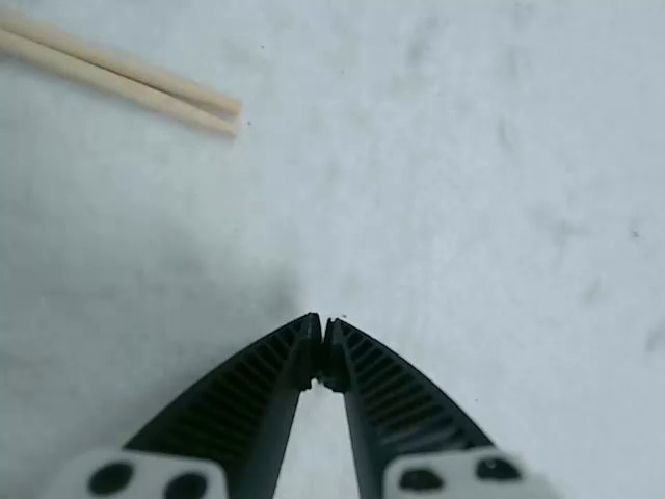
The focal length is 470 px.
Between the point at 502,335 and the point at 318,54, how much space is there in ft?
0.368

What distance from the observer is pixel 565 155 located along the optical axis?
0.176m

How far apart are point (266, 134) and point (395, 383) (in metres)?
0.082

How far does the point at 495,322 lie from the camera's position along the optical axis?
164 mm

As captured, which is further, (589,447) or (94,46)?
(589,447)

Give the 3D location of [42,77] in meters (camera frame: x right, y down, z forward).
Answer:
(-0.075, -0.044, 0.125)

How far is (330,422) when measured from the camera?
0.146 metres

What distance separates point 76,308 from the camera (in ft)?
0.412

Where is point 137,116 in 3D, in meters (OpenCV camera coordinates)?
(-0.052, -0.035, 0.131)

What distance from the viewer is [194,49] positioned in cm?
13.6

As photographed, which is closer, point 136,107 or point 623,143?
point 136,107

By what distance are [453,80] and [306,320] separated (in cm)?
9.8

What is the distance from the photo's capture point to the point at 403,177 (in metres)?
0.155

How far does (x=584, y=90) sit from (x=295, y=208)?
0.123 metres

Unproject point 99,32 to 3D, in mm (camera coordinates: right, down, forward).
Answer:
(-62, -57, 129)

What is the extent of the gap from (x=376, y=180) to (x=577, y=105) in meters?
0.088

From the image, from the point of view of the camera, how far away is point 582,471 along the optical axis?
174 mm

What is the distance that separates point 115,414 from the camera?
12.7 cm

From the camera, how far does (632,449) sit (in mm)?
181

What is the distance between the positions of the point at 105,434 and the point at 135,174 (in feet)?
0.231

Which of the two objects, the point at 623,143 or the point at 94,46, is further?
the point at 623,143
